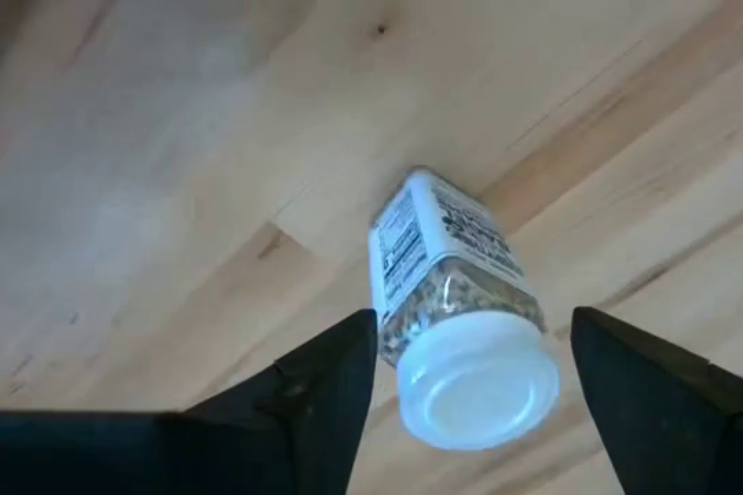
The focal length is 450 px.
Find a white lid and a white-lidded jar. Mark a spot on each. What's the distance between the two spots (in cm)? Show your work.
White lid: pixel (478, 376), depth ~ 11.4 cm
White-lidded jar: pixel (453, 300), depth ~ 12.4 cm
Gap in the image plane ~ 1.9 cm
Depth gap = 12.4 - 11.4 = 1.0 cm
Distance = sqrt(gap in the image plane**2 + depth gap**2) = sqrt(1.9**2 + 1.0**2) = 2.1 cm
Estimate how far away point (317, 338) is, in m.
0.09
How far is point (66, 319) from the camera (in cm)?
21.2
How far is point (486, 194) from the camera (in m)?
0.21
